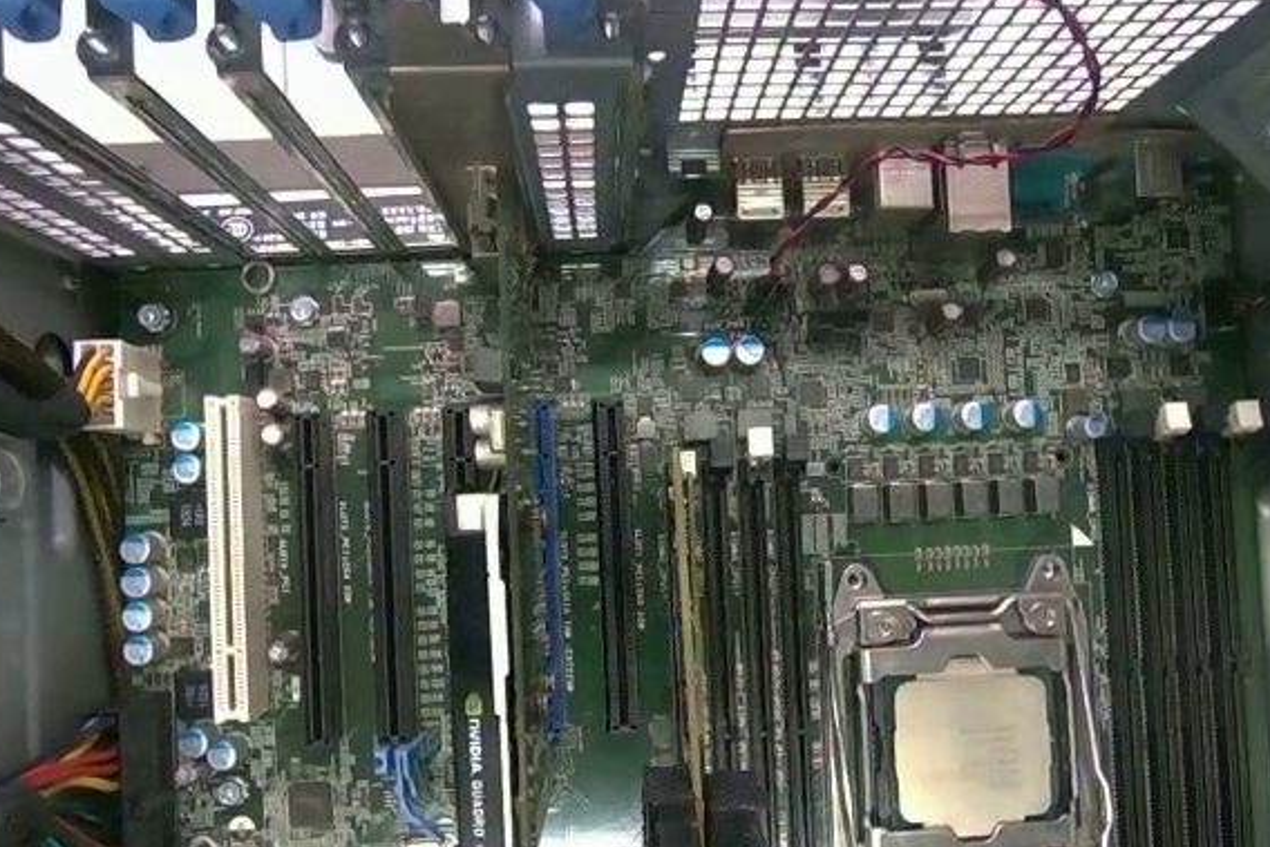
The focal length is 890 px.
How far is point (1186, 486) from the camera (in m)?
0.252
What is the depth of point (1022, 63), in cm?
18.9
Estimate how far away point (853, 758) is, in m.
0.245
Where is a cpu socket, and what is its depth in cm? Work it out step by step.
Position in the image: (964, 745)
Edge pixels: (836, 740), (1097, 731)
Size in pixels = √((1097 − 836)² + (740 − 731)²) = 261 px
Real size ≈ 7.5 cm
Distance from the camera = focal length × real size / size in pixels = 890 × 7.5 / 261 = 25.6 cm
